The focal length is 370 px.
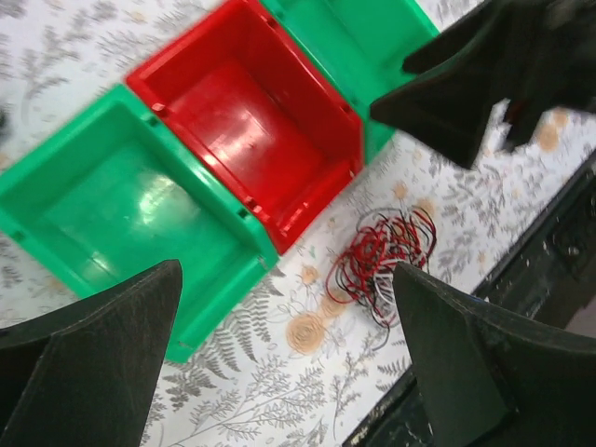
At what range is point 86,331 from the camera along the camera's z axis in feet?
0.264

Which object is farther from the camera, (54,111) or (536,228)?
(536,228)

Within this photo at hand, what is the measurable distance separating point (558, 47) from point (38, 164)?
29.7 cm

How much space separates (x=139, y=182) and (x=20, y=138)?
97 mm

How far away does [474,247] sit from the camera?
0.431 m

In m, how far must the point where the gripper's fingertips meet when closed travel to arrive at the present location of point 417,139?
0.146

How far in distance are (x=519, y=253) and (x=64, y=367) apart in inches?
19.98

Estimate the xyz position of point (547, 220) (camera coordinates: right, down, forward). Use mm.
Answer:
(335, -9, 471)

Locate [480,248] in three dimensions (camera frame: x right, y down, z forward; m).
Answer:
(0.228, 0.025, 0.434)

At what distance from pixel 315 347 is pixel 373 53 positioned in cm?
30.9

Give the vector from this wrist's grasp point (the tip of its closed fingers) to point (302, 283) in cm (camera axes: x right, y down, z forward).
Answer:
(1.3, 3.8, 21.4)

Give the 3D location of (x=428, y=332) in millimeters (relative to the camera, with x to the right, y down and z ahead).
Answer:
(43, 33, 113)

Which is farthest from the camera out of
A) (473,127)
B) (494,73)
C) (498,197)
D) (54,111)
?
(498,197)

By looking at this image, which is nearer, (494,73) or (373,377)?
(494,73)

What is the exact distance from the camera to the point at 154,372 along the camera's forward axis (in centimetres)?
12.2

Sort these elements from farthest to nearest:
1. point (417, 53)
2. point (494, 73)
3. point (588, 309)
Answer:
1. point (588, 309)
2. point (417, 53)
3. point (494, 73)

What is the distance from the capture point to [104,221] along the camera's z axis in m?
0.310

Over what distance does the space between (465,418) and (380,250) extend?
0.909 ft

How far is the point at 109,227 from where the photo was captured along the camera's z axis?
0.311 m

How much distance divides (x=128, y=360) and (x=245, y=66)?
30.2 cm

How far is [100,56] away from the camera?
315mm

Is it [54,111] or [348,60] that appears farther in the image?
[348,60]

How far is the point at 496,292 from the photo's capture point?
0.444 m

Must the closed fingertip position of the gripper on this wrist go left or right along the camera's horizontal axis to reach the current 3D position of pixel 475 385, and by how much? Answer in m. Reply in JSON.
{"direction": "right", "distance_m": 0.045}

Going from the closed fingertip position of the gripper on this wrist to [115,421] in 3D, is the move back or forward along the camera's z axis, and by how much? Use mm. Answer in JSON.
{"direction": "back", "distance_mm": 55}

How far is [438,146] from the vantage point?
0.759 feet

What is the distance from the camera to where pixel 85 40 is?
312 millimetres
